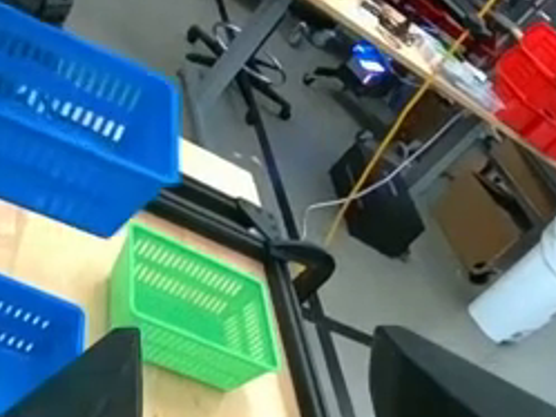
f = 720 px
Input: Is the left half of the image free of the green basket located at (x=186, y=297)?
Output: no
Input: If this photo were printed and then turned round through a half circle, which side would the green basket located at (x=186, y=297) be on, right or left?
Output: right
